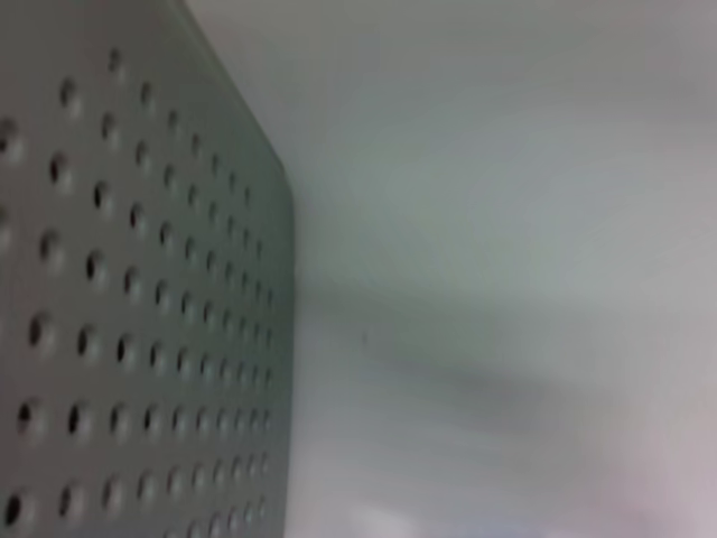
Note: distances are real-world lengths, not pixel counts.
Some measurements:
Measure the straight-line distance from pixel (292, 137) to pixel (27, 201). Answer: roughly 15.3 cm
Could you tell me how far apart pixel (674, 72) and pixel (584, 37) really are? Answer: roughly 2.9 cm
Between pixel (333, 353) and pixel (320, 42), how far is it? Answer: roughly 10.5 cm
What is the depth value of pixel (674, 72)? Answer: roughly 20.8 cm
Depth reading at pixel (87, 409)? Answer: roughly 9.2 cm
